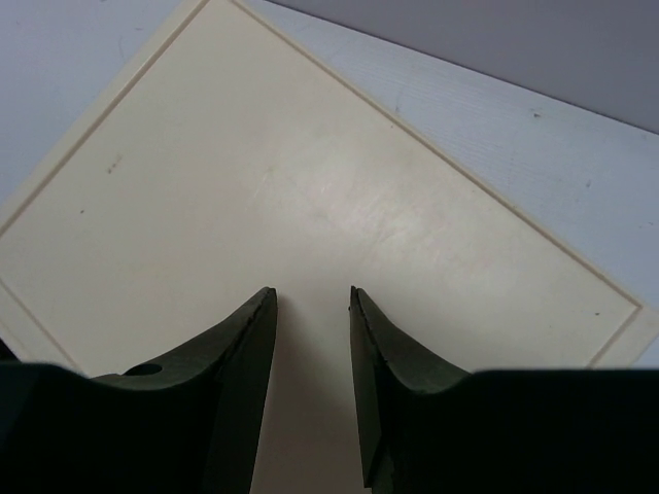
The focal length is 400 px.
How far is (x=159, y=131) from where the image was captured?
171 mm

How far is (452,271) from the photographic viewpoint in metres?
0.145

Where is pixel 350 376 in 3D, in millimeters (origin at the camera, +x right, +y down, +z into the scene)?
(8, 45, 146)

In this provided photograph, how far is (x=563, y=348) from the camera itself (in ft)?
0.446

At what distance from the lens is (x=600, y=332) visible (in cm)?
13.5

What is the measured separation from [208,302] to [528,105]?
367 millimetres

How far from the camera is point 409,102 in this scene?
1.326ft

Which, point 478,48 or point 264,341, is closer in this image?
point 264,341

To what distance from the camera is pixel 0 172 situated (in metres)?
0.464

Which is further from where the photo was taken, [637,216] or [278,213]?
[637,216]

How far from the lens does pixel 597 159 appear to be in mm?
370

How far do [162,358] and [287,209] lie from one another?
8.6cm

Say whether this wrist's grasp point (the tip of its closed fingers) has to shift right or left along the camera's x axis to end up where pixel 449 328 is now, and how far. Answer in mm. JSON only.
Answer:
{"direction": "right", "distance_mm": 49}

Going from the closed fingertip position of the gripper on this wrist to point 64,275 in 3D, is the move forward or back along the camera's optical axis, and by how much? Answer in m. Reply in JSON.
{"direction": "forward", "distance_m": 0.018}

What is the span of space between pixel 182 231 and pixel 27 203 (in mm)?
75

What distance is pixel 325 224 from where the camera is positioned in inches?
6.10

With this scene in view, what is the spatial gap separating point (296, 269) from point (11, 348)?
12.6 cm

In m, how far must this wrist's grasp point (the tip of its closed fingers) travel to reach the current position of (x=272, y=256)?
0.023

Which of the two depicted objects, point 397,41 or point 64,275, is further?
point 397,41

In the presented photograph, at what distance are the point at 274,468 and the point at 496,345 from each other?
0.091 metres

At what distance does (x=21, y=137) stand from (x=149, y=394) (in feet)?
1.841

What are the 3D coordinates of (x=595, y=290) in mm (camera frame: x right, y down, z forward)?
(91, 13, 137)

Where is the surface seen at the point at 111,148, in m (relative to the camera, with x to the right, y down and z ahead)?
(-0.094, -0.045, 0.173)

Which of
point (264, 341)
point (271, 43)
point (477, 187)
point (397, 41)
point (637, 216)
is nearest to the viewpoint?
point (264, 341)

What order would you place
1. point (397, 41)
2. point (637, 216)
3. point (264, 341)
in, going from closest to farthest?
point (264, 341)
point (637, 216)
point (397, 41)

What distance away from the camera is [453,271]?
14.5cm

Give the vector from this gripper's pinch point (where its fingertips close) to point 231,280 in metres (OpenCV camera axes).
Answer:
(-0.032, -0.006, 0.008)
